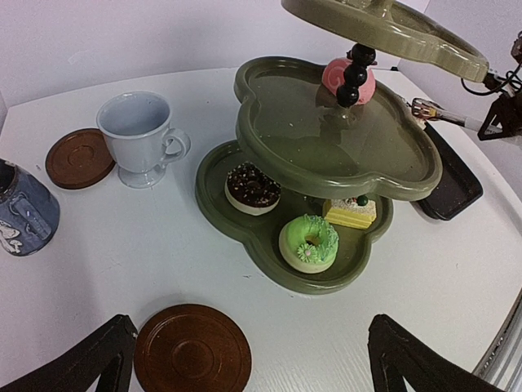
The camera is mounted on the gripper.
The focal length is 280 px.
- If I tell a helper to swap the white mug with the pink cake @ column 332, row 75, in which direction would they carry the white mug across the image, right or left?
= right
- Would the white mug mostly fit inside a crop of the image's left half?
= yes
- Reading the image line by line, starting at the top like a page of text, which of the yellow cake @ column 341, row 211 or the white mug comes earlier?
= the white mug
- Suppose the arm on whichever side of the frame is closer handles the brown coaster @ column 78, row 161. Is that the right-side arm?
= no
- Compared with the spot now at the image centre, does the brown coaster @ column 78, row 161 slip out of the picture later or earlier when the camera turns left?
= later
